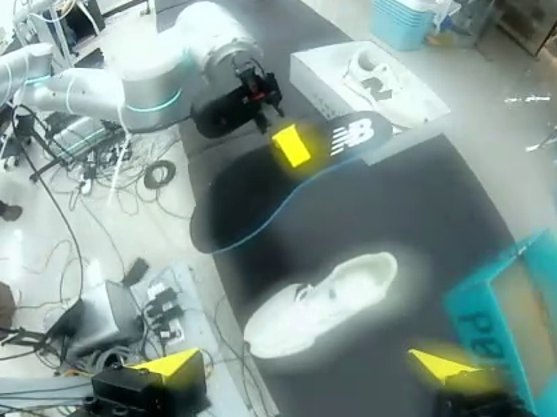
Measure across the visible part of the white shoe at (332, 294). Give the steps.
Actual size ≈ 27.8 cm
Opposite edges: (251, 347), (392, 256)
Size in the image = √((392 - 251)² + (347 - 256)²) = 168 px
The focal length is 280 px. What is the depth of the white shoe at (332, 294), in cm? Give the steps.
Distance from the camera = focal length · actual size / size in the image = 280 · 27.8 / 168 = 46.3 cm
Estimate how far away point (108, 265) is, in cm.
125.2
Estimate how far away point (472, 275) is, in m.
0.569
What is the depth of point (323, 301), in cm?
41.1
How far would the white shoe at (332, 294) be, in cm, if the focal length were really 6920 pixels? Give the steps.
Distance from the camera = focal length · actual size / size in the image = 6920 · 27.8 / 168 = 1145.1 cm
